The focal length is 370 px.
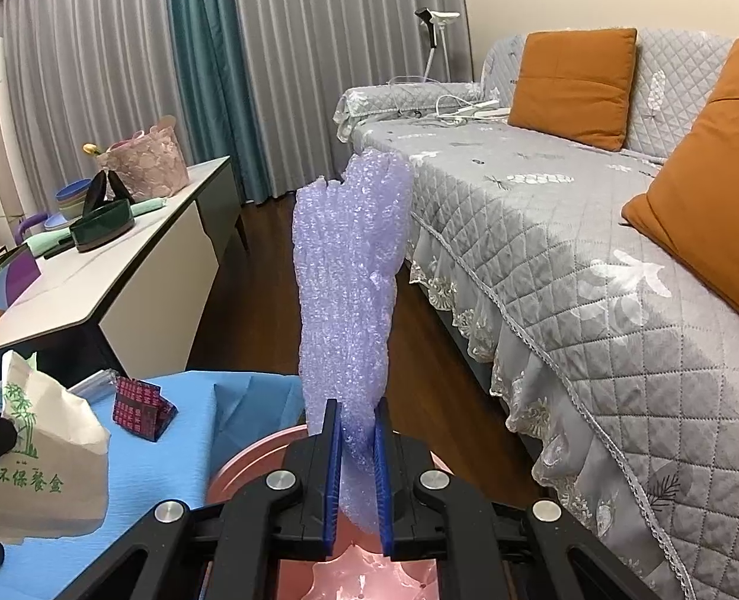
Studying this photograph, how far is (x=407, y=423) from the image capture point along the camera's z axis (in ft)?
2.19

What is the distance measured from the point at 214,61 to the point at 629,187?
2.06 metres

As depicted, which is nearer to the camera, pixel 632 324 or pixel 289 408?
pixel 632 324

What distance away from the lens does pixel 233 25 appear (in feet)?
4.93

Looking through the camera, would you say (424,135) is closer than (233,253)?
Yes

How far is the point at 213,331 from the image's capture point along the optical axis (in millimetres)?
1003

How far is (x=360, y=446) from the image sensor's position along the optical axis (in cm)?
11.6

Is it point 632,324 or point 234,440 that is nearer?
point 632,324

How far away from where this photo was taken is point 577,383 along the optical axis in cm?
32.2

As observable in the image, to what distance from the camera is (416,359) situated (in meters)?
0.82

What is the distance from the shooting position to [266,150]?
193.2 centimetres

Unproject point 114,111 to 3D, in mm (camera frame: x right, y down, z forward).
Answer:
(-1497, -1162, 1559)

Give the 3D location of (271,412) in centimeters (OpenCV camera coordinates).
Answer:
(-12.4, 14.2, 43.5)

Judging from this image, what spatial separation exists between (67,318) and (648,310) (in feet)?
1.98

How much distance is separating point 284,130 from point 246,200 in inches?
18.81

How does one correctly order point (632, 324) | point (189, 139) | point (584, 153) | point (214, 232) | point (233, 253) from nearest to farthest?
point (632, 324) < point (584, 153) < point (214, 232) < point (233, 253) < point (189, 139)

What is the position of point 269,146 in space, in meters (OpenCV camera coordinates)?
(-0.571, -0.903, 1.928)

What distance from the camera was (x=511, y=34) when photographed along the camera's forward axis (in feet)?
4.35

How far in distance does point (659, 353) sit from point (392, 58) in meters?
2.17

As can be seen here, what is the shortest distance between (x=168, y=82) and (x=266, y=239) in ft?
3.97

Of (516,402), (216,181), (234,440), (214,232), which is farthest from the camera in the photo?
(216,181)

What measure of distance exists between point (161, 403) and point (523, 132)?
118.0cm

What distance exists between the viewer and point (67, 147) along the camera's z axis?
1.55 m
